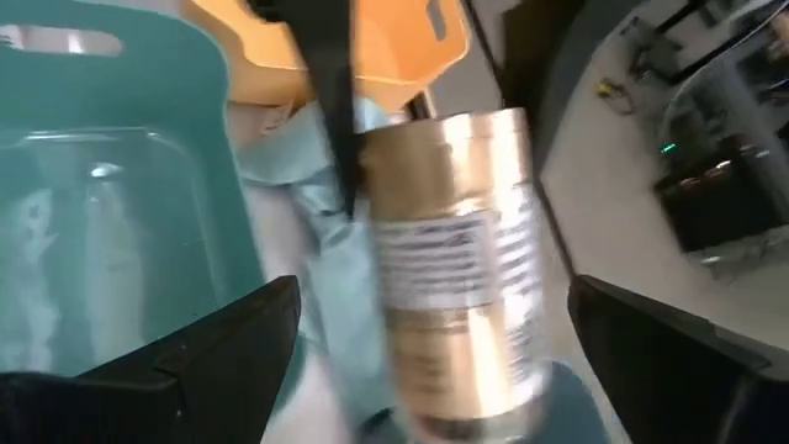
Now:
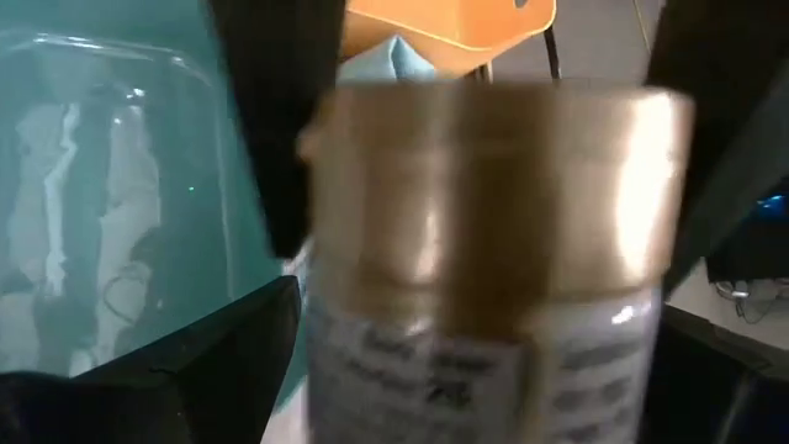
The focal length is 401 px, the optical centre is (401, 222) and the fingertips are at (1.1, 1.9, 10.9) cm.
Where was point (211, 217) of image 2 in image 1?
[197, 266]
